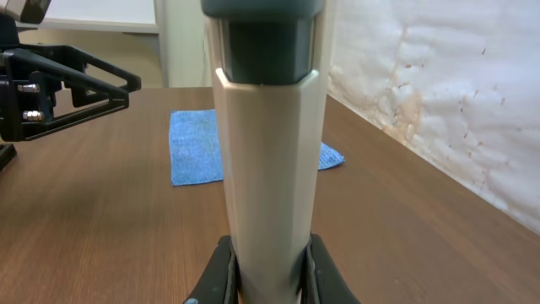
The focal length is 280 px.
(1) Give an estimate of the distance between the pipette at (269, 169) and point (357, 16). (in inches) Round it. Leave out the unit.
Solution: 32
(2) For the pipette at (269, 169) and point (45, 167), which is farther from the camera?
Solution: point (45, 167)
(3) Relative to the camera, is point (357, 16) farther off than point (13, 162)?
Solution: Yes.
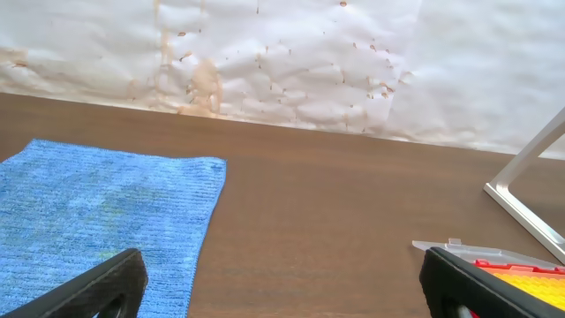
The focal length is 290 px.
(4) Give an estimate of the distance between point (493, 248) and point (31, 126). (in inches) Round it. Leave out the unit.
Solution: 28
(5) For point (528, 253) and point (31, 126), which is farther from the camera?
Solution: point (31, 126)
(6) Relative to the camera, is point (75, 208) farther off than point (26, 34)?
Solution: No.
